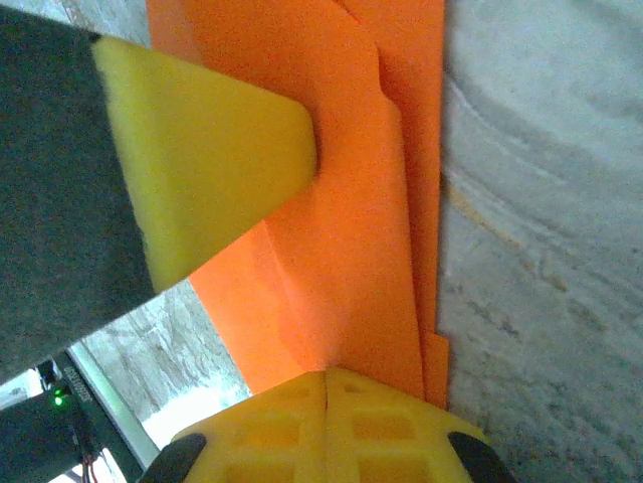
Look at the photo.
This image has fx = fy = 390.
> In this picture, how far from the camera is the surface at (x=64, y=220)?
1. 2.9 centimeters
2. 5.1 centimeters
2
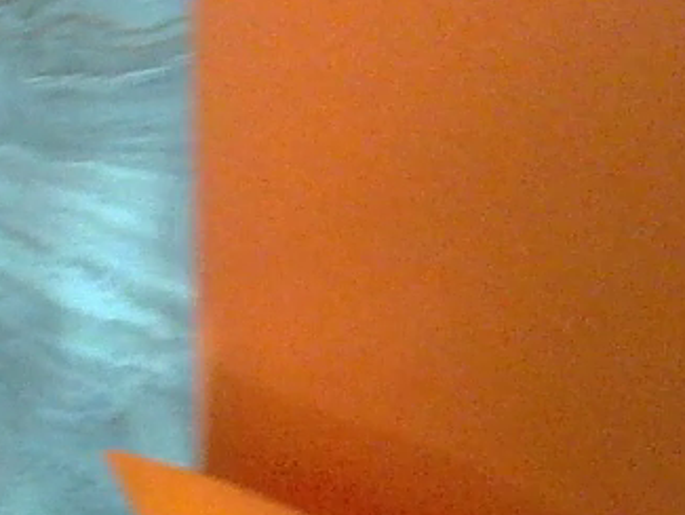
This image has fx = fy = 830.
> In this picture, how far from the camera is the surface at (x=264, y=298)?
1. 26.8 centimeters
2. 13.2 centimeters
2
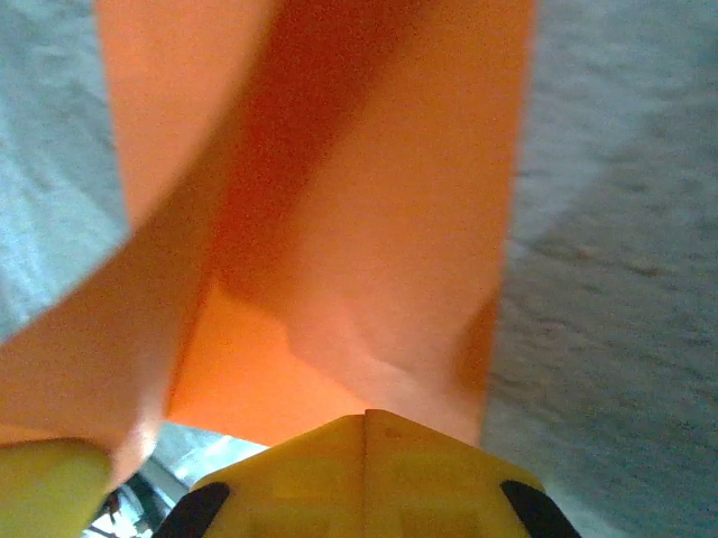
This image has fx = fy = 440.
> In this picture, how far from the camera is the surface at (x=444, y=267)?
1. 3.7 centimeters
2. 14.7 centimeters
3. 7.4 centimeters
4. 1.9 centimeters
3
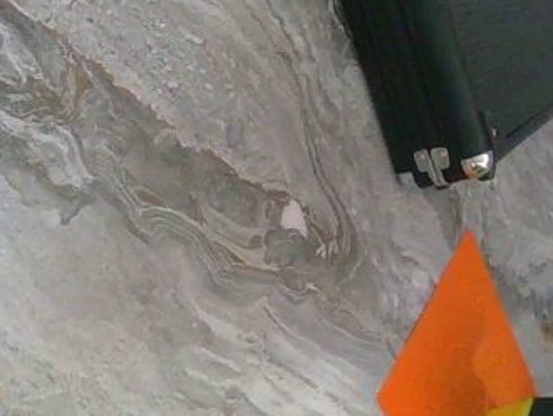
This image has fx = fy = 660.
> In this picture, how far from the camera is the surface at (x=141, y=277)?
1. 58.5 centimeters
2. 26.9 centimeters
2
